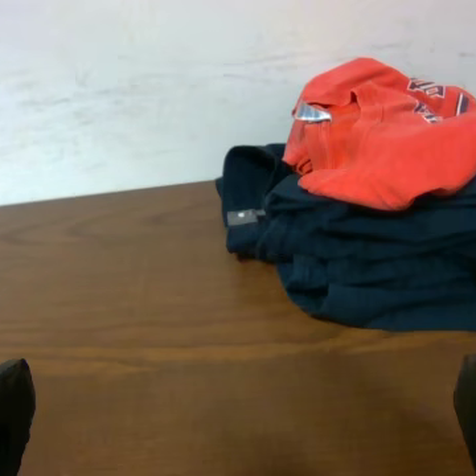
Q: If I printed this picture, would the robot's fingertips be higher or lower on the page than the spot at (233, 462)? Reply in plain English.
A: In the picture, the robot's fingertips appear higher than the spot at (233, 462).
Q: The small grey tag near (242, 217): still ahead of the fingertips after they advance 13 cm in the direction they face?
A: yes
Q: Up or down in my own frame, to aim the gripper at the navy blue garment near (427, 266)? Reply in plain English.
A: Go down.
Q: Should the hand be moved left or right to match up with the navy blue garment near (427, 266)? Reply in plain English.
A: Should be right.
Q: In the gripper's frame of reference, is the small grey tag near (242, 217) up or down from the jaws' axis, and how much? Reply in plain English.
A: It's 9.1 cm down.
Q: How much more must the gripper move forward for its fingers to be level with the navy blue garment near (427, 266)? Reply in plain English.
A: Approximately 23.1 cm.
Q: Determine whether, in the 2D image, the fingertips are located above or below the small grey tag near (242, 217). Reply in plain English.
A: In the 2D image, the fingertips are below the small grey tag near (242, 217).
